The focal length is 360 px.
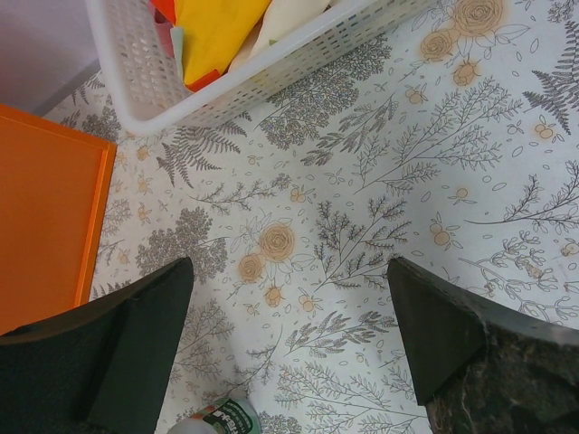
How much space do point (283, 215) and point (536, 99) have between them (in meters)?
0.243

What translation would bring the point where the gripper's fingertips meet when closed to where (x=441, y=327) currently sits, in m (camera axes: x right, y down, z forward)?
(0.042, 0.011, -0.052)

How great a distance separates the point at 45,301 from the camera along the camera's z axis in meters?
0.416

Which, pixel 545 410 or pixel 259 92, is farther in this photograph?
pixel 259 92

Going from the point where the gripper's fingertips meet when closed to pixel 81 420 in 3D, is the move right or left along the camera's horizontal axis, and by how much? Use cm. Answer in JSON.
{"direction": "left", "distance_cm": 4.3}

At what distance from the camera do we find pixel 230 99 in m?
0.332

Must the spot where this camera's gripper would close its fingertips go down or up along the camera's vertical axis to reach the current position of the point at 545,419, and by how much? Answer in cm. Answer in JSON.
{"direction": "down", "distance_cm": 1.7}

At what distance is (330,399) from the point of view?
0.329 meters

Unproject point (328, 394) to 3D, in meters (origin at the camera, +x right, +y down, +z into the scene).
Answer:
(0.034, 0.163, 0.330)

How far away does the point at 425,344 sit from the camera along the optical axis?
0.361 ft

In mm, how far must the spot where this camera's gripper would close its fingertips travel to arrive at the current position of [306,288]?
205

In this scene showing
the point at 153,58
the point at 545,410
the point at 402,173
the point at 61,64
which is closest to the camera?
the point at 545,410

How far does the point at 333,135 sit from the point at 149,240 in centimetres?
25.3

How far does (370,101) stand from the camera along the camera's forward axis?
1.120 ft

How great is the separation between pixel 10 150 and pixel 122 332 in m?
0.378

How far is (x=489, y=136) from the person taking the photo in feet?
0.981

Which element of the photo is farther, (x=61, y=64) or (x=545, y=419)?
(x=61, y=64)

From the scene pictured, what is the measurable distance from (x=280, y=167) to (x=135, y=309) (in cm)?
29.0

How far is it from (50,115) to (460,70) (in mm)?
557

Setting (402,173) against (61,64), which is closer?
(402,173)

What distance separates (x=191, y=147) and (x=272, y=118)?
108 mm

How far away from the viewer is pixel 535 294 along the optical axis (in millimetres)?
277

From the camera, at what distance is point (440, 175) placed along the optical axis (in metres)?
0.311

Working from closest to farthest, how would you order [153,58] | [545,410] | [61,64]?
[545,410] → [153,58] → [61,64]

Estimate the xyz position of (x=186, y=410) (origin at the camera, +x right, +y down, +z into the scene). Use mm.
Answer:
(-117, 210, 388)

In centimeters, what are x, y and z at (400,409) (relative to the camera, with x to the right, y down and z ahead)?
(9.4, 16.4, 30.6)

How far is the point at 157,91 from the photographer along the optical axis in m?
0.361
